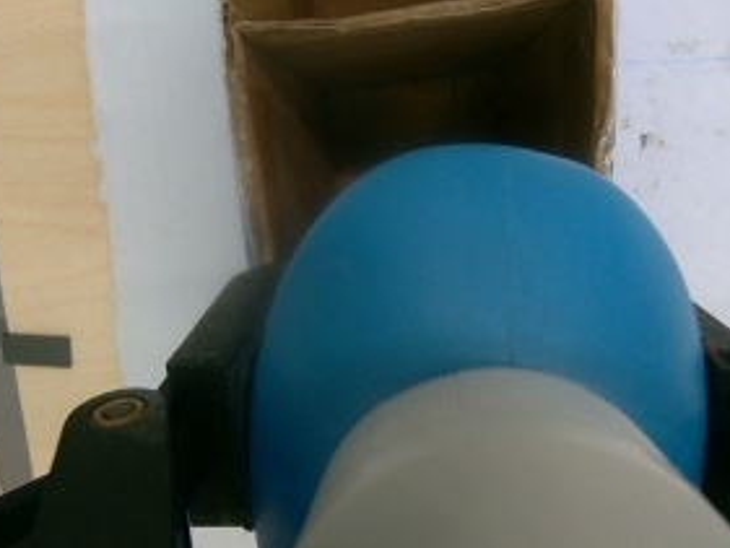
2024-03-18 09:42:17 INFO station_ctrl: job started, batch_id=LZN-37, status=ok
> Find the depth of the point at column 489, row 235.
7.1 centimeters or so.
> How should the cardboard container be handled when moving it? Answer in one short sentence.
Grip it gently by its sides so the thin cardboard walls don't get crushed.
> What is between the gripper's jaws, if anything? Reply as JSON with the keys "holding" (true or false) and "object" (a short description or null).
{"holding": true, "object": "rounded blue object with a pale grey cap-like part"}
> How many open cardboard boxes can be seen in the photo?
There is one open cardboard box.
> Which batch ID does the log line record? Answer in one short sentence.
The batch ID in the log line is LZN-37.
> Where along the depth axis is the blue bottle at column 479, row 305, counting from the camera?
6.8 centimeters or so.
